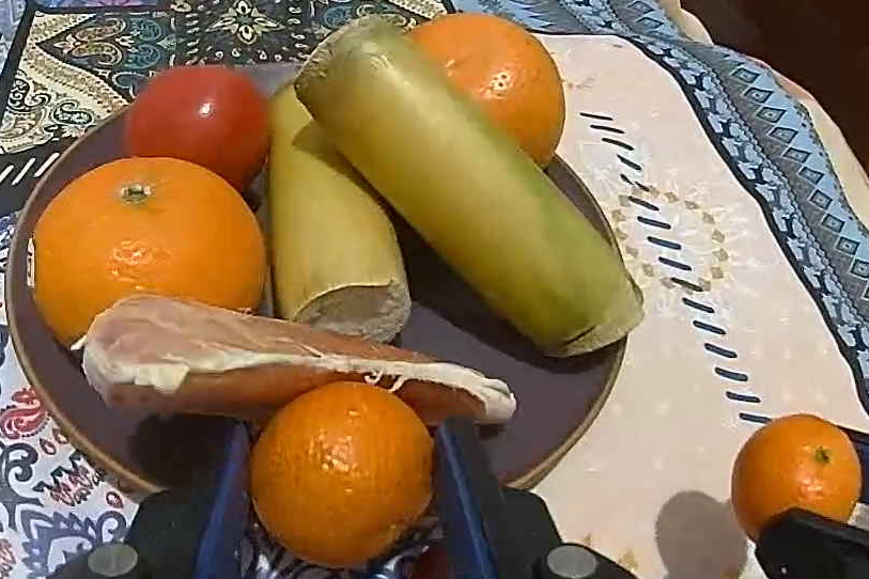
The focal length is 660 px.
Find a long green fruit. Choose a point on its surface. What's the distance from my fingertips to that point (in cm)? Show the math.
Where the fingertips would meet: at (345, 441), depth: about 13.1 cm
Long green fruit: at (436, 157), depth: about 17.1 cm
Ahead = object depth - fingertip depth = 17.1 - 13.1 = 4.0 cm
Right of the fingertips: about 2.4 cm
Down from the fingertips: about -6.4 cm
Straight-line distance = sqrt(ahead^2 + right^2 + down^2) = sqrt(4.0^2 + 2.4^2 + (-6.4)^2) = 7.9 cm
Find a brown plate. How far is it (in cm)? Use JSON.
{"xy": [560, 393], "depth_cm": 17.3}
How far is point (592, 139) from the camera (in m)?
0.27
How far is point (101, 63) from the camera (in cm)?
28.5
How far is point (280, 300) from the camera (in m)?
0.18
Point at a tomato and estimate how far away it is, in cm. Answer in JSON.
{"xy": [204, 113], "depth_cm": 19.5}
